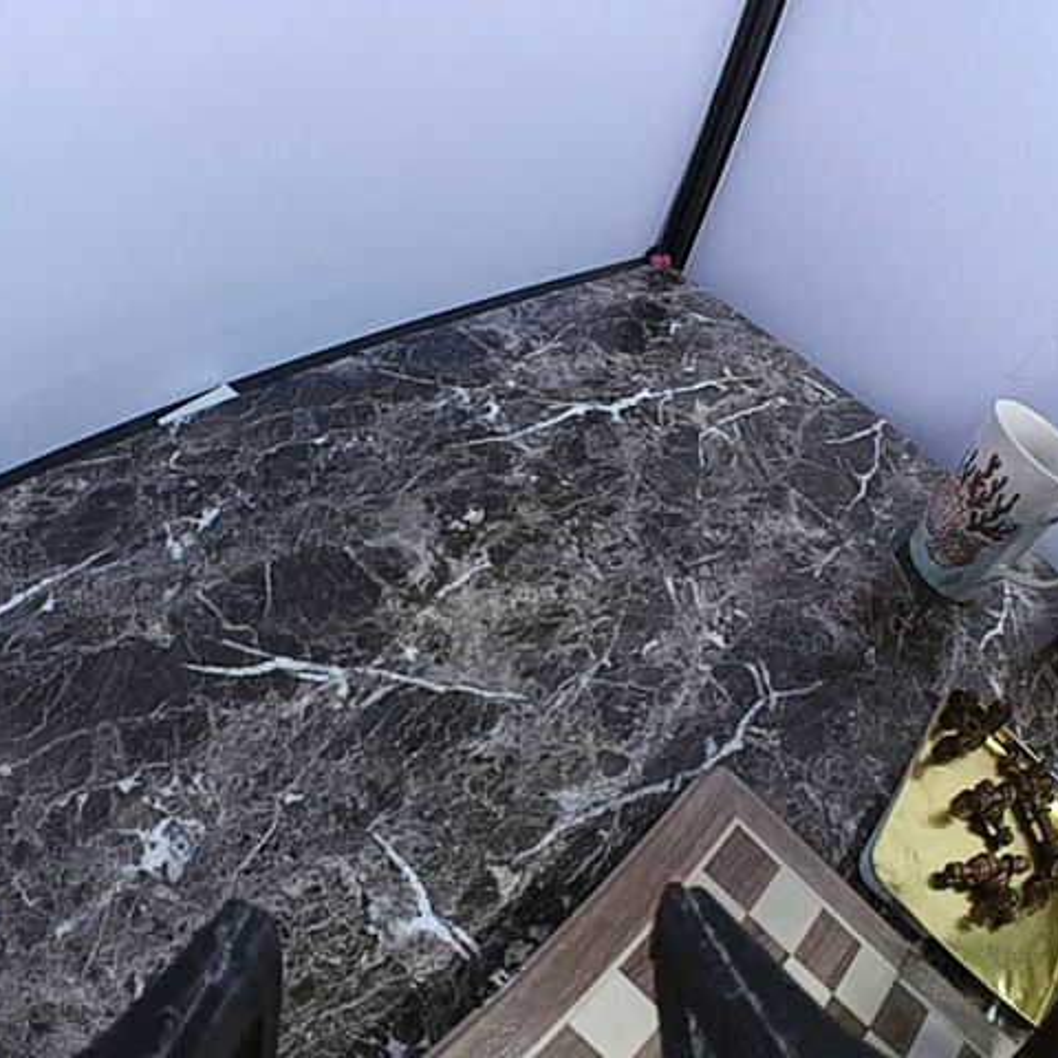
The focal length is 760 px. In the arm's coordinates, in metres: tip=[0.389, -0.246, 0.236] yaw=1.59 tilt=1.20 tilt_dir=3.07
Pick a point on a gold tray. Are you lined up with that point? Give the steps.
Gold tray: pixel (1026, 959)
Where the gripper would land if lowered vertically: (356, 1054)
Error right in the picture: about 0.376 m
Error up in the picture: about 0.003 m
Picture right, in the arm's axes = (cos(yaw), sin(yaw)) = (cos(1.59), sin(1.59)) = (-0.019, 1.000)
Picture up, in the arm's axes = (-sin(yaw), cos(yaw)) = (-1.000, -0.019)
Move = error right * picture right + error up * picture up = 0.376 * (-0.019, 1.000) + 0.003 * (-1.000, -0.019) = (-0.010, 0.376) m
Goal = tip + move = (0.389, -0.246) + (-0.010, 0.376) = (0.379, 0.130) m
Length of the move = sqrt((-0.010)^2 + 0.376^2) = 0.376 m
Lined up (within 0.02 m)? 0.376 >= 0.02, so no
